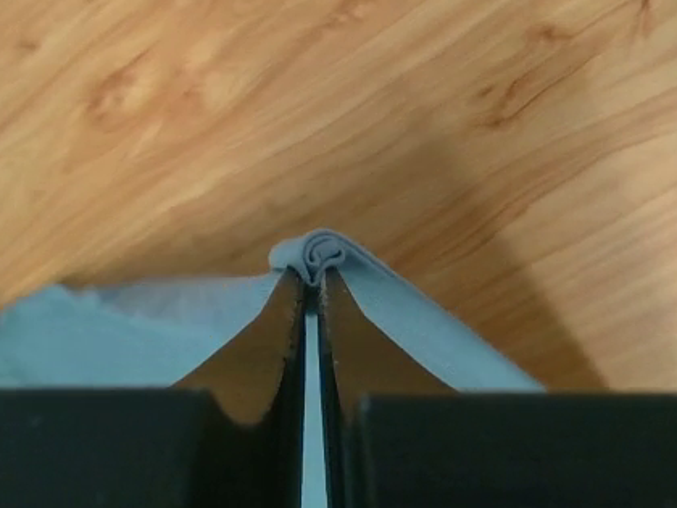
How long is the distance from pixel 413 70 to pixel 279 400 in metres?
0.244

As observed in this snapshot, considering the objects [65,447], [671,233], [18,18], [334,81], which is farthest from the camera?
[18,18]

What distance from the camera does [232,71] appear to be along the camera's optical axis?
32.9cm

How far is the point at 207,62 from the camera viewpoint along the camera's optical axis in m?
0.334

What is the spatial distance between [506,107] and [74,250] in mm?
272

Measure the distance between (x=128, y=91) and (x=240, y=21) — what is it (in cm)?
8.3

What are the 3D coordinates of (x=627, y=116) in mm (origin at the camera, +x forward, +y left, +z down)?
(266, -124, -59)

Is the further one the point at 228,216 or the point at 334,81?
the point at 228,216

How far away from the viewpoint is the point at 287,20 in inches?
12.34

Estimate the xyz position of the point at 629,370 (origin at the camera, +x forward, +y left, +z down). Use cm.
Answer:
(28.4, -12.9, 5.1)

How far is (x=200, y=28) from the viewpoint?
1.089 ft

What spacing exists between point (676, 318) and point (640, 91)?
0.099 meters

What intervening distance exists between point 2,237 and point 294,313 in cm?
36.5

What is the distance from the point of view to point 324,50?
0.309 meters

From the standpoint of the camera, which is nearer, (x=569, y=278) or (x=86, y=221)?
(x=569, y=278)

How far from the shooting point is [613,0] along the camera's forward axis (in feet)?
0.853

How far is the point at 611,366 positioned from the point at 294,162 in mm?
180

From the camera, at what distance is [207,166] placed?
344mm

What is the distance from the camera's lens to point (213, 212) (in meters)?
0.347

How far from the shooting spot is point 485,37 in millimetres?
281

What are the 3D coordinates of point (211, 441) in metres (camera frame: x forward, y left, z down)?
(0.035, 0.007, 0.010)

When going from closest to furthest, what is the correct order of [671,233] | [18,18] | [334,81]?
[671,233] < [334,81] < [18,18]

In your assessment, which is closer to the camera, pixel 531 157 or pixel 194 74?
pixel 531 157
